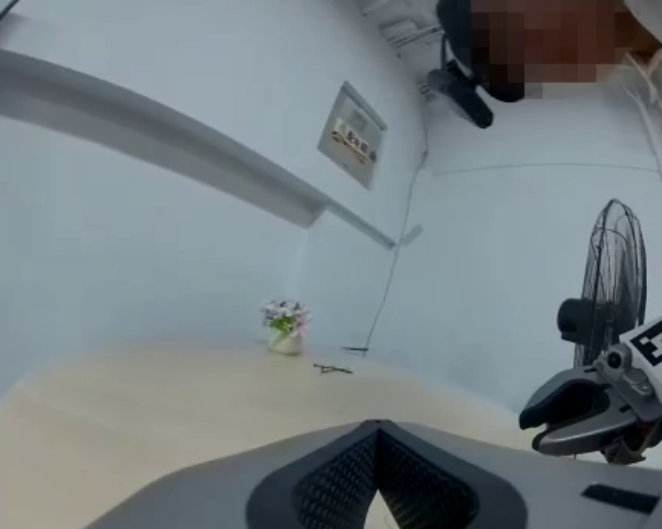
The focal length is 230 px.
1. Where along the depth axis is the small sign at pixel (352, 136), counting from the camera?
Roughly 142.7 cm.
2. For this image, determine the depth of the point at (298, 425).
Approximately 29.4 cm.
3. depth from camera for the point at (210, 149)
The point at (210, 149) sits about 101.2 cm away.
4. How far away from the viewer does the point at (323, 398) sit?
Looks like 41.6 cm.
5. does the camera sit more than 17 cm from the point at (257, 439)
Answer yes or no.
Yes.
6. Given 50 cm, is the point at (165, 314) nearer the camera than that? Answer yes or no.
No.
